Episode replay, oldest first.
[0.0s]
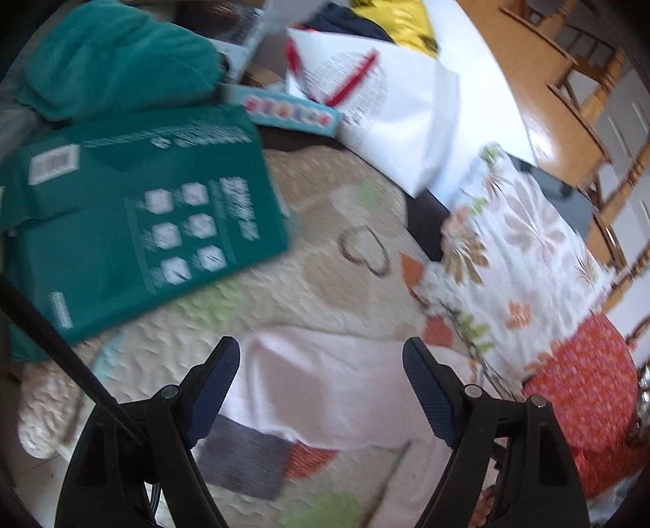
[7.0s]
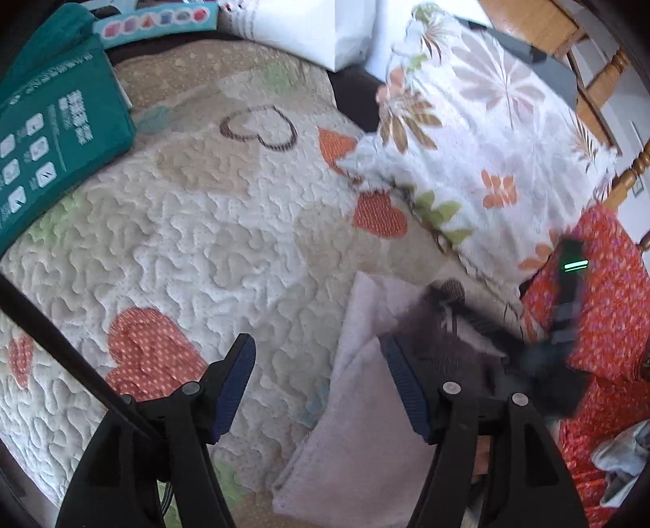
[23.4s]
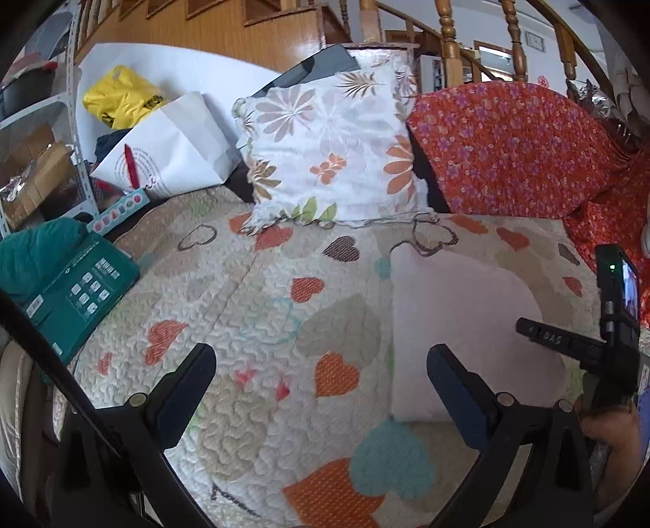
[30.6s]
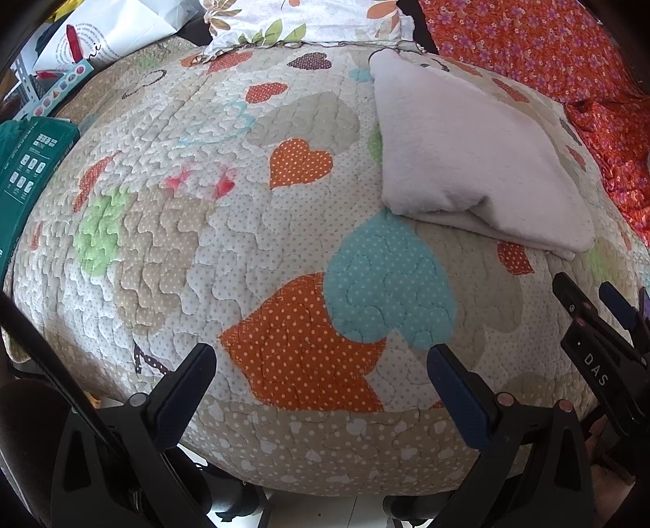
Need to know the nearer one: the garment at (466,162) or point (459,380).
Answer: point (459,380)
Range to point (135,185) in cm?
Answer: 18.6 centimeters
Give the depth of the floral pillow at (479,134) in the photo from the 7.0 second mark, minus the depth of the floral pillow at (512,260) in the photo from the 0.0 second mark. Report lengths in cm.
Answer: -12.6 centimeters
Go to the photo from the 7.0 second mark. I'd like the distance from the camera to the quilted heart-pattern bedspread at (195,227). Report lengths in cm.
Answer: 19.8 centimeters
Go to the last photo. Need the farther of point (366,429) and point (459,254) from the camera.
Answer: point (459,254)
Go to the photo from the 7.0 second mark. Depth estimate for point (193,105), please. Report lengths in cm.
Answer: 25.4 centimeters
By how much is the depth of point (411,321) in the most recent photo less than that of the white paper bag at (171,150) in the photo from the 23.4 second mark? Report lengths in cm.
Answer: 42.5 centimeters
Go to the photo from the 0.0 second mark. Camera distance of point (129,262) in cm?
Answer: 16.8 centimeters
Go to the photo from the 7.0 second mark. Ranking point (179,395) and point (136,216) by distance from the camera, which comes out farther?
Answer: point (136,216)
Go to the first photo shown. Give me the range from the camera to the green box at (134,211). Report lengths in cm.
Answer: 17.1 centimeters
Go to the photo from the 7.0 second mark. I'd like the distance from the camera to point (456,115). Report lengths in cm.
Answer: 28.1 centimeters
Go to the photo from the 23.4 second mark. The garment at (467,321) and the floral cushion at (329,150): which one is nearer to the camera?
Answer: the garment
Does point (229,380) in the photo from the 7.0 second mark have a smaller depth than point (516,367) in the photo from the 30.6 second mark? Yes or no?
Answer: yes
